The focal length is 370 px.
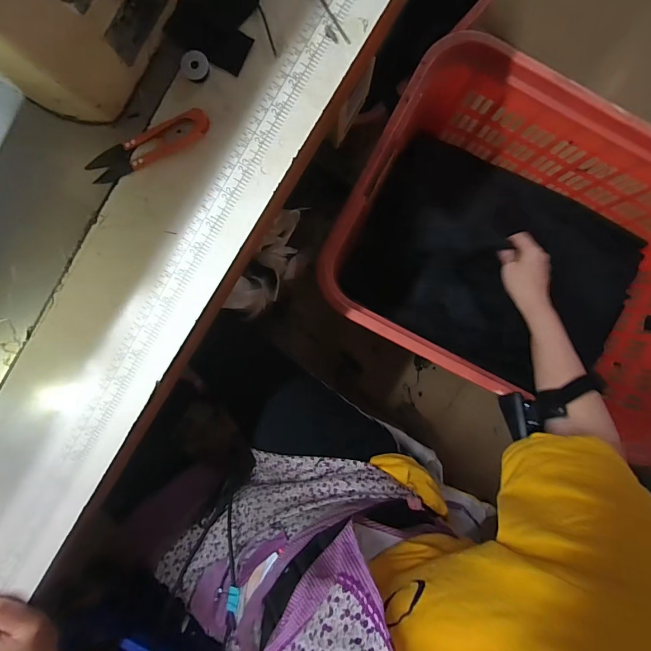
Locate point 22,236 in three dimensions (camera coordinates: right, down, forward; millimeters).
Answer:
(-240, -71, 289)

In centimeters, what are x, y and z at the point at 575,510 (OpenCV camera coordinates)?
(18.4, 13.6, 26.9)

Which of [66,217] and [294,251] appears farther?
[294,251]

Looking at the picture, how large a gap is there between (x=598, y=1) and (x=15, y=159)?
129.1 centimetres

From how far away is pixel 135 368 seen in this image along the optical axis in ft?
0.974

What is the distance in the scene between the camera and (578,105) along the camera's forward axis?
20.21 inches

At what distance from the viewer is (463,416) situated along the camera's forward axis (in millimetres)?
1009

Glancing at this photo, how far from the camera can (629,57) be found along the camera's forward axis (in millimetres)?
940

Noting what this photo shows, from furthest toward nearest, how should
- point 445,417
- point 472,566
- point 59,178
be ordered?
point 445,417 → point 59,178 → point 472,566

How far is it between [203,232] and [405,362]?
82.2cm

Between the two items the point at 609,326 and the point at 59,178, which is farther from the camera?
the point at 609,326

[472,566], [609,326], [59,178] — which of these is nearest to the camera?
[472,566]

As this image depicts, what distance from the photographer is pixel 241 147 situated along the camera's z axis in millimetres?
282

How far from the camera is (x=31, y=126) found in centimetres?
27.6

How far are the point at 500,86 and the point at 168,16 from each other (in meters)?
0.482

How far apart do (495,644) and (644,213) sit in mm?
729

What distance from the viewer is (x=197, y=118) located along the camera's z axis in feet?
0.891

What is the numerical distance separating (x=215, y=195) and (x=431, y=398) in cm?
91.2

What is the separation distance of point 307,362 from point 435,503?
24.57 inches

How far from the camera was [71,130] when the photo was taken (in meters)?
0.279

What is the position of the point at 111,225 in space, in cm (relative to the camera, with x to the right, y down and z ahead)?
(-16.9, -7.9, 28.9)

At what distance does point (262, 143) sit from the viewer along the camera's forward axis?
0.283 metres
